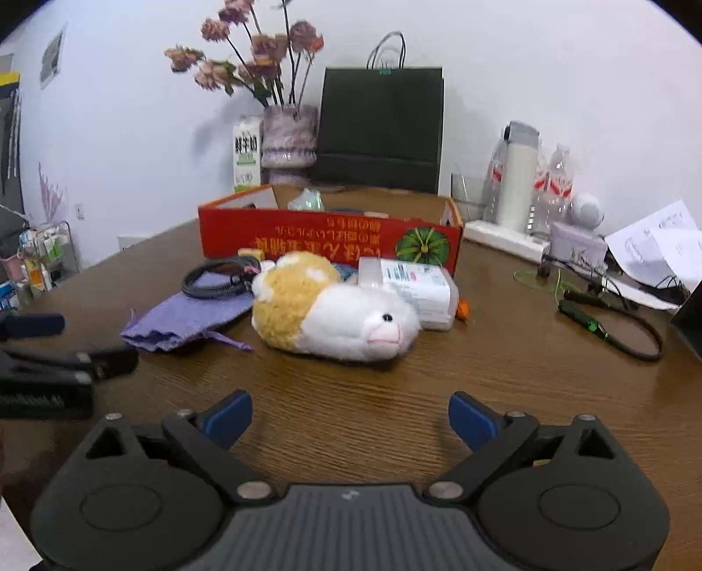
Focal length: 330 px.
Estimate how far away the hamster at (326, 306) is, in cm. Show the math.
Physical size ≈ 11.4 cm
Edges: (253, 294), (419, 322)
Size in pixels = √((419 - 253)² + (322 - 294)²) = 168 px
Distance = focal length · physical size / size in pixels = 330 · 11.4 / 168 = 22.4 cm
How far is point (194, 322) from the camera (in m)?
0.253
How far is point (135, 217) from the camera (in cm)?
101.6
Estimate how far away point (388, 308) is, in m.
0.208
